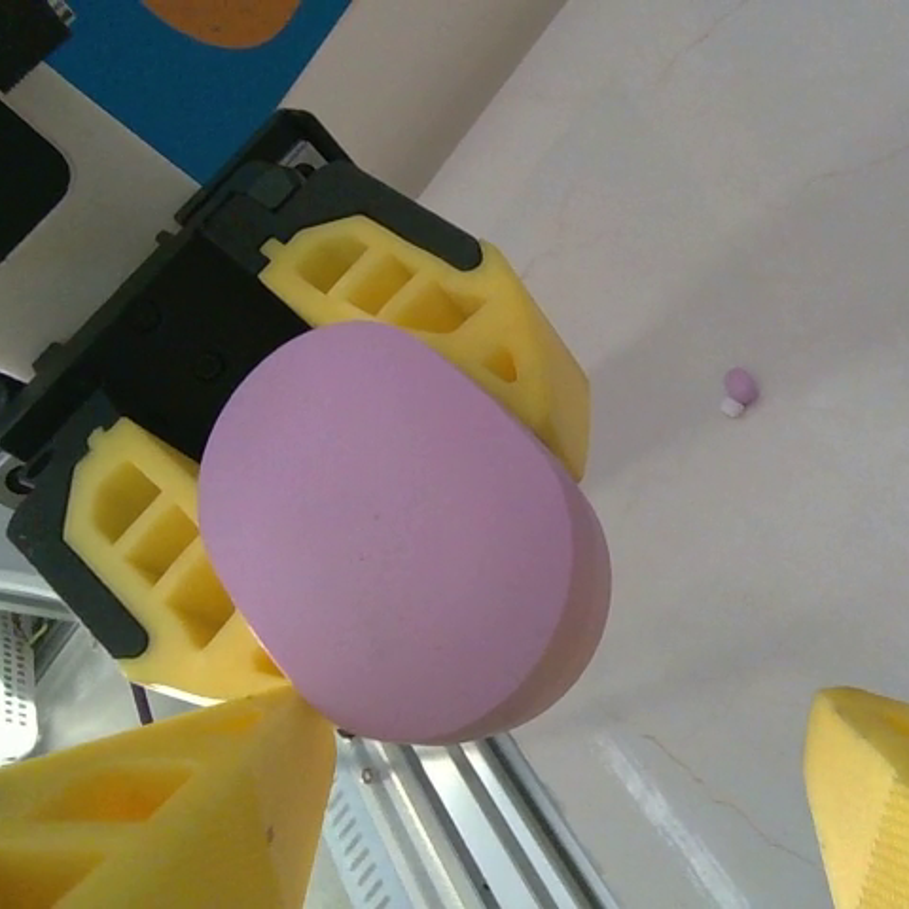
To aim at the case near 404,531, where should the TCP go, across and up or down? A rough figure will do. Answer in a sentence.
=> Depth aside, aligning with the case near 404,531 needs a move of 1 in left and 1 in up.
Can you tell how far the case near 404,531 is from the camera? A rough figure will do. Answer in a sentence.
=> The distance from the camera to the case near 404,531 is 3 in.
